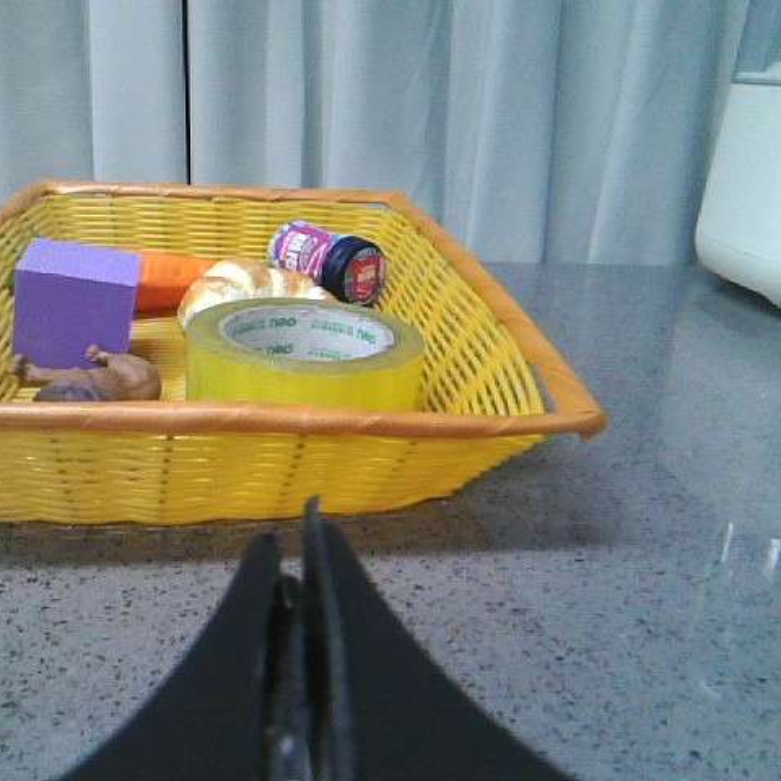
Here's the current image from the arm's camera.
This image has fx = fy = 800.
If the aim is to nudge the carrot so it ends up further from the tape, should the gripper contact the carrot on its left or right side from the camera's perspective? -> Right
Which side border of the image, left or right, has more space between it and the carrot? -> Right
